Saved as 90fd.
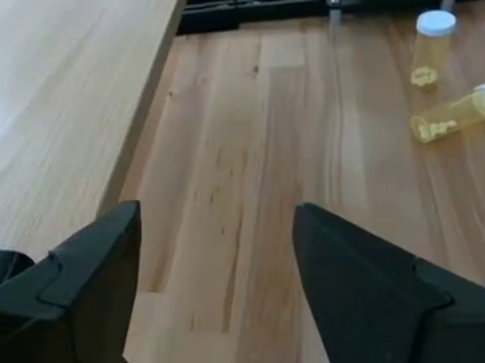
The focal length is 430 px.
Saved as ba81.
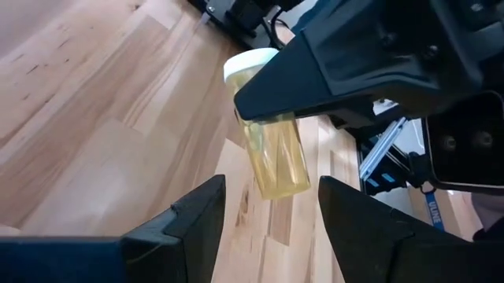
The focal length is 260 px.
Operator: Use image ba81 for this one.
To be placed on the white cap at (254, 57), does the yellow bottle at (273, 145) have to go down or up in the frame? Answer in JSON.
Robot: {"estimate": "up"}
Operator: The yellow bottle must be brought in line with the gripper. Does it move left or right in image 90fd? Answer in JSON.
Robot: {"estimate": "left"}
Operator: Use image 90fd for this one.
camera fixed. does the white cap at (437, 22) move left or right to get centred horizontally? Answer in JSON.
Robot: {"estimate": "left"}
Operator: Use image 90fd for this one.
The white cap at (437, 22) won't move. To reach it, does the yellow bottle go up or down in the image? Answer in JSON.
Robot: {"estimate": "up"}
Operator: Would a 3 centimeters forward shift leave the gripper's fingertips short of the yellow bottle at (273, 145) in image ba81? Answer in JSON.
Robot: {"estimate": false}
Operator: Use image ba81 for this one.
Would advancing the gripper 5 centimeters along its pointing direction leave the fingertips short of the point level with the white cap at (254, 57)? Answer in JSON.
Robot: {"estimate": false}
